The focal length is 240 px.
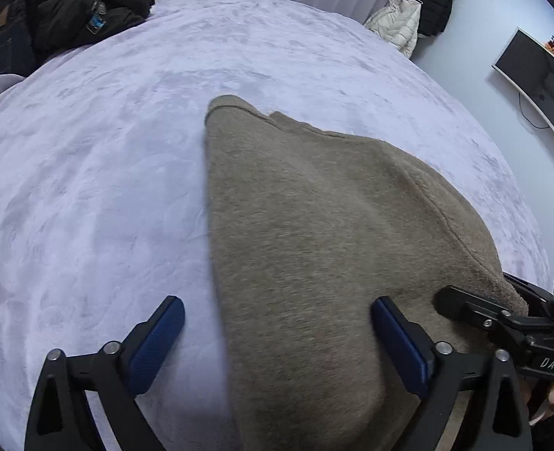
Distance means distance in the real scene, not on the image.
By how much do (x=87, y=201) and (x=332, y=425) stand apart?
206mm

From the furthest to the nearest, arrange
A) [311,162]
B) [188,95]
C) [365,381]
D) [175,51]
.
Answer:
[175,51], [188,95], [311,162], [365,381]

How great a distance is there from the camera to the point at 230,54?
0.994 ft

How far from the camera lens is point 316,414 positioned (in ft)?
0.251

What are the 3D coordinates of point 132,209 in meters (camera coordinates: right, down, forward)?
(-0.100, -0.012, 0.141)

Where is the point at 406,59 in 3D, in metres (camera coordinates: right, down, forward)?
(0.555, -0.719, 0.714)

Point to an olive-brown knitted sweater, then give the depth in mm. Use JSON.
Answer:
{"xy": [314, 238], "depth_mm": 115}

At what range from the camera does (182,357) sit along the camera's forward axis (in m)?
0.104

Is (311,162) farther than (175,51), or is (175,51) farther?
(175,51)

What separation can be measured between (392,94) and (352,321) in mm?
454

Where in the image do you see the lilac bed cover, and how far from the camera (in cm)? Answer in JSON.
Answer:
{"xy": [84, 169], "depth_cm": 14.8}

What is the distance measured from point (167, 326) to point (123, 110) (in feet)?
0.759

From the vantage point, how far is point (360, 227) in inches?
5.12

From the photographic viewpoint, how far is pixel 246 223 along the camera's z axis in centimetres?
12.1

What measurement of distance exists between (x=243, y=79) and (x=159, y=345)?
0.307 metres

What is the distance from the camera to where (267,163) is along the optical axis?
14.3 centimetres

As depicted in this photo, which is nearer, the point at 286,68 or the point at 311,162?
the point at 311,162

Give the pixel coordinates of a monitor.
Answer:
(535, 85)

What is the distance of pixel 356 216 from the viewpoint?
135 mm

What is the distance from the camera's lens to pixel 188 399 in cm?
9.2

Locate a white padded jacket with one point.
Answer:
(394, 27)
